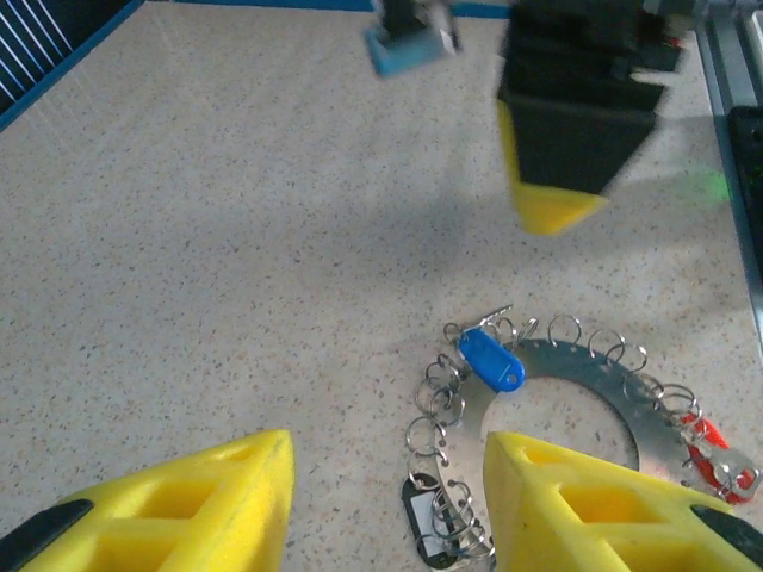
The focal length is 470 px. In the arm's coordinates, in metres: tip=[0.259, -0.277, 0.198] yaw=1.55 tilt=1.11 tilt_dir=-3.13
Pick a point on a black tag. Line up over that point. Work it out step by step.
Black tag: pixel (420, 518)
Going straight down, the gripper lands at: (414, 559)
Offset right in the image ≈ 0.004 m
Offset up in the image ≈ 0.019 m
Image right, in the arm's axes = (cos(yaw), sin(yaw)) = (cos(1.55), sin(1.55)) = (0.021, 1.000)
Image up, in the arm's axes = (-sin(yaw), cos(yaw)) = (-1.000, 0.021)
Move = offset right * image right + offset up * image up = 0.004 * (0.021, 1.000) + 0.019 * (-1.000, 0.021) = (-0.019, 0.004) m
Target = tip + move = (0.259, -0.277) + (-0.019, 0.004) = (0.240, -0.273) m
Distance to move = sqrt((-0.019)^2 + 0.004^2) = 0.019 m
Lined up before the move (within 0.02 m)? 0.019 < 0.02, so yes
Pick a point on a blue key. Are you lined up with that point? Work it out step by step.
Blue key: pixel (491, 359)
Going straight down, the gripper lands at: (414, 559)
Offset right in the image ≈ 0.052 m
Offset up in the image ≈ 0.105 m
Image right, in the arm's axes = (cos(yaw), sin(yaw)) = (cos(1.55), sin(1.55)) = (0.021, 1.000)
Image up, in the arm's axes = (-sin(yaw), cos(yaw)) = (-1.000, 0.021)
Move = offset right * image right + offset up * image up = 0.052 * (0.021, 1.000) + 0.105 * (-1.000, 0.021) = (-0.104, 0.054) m
Target = tip + move = (0.259, -0.277) + (-0.104, 0.054) = (0.155, -0.223) m
Distance to move = sqrt((-0.104)^2 + 0.054^2) = 0.117 m
Lined up (within 0.02 m)? 0.117 >= 0.02, so no
